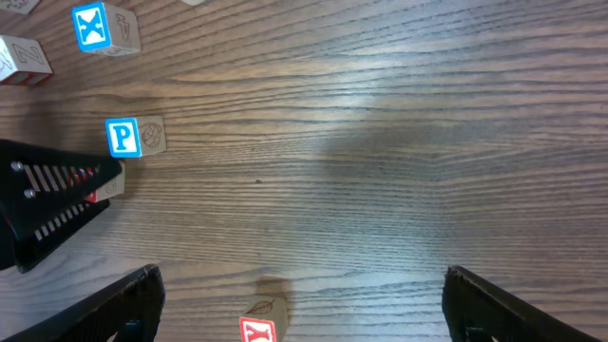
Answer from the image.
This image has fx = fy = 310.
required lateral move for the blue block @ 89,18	Left.
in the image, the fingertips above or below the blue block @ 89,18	Below.
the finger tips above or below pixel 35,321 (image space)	Above.
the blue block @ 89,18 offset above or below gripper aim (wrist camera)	Up 8 centimeters.
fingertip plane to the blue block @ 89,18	17 centimeters.
